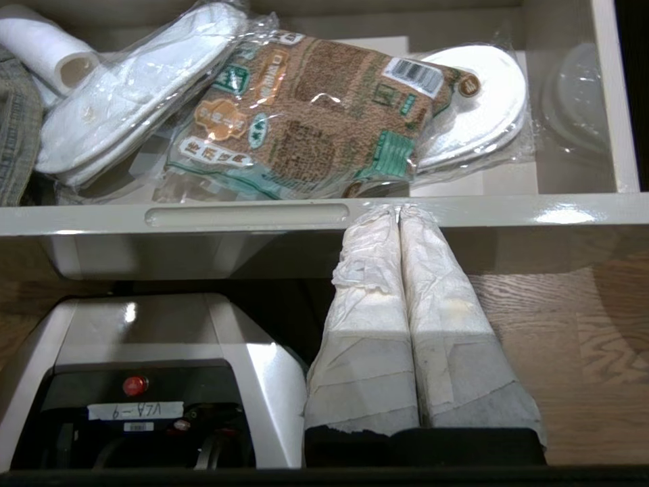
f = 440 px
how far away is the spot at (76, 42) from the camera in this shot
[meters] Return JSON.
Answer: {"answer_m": 0.504}
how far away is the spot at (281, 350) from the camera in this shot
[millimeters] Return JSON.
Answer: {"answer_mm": 599}
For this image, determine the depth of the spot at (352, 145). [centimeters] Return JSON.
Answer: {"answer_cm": 40.8}
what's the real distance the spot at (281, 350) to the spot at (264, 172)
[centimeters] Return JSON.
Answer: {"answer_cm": 27.2}
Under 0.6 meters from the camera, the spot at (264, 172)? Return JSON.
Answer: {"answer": true}
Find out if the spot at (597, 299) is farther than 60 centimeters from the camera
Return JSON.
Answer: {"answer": true}
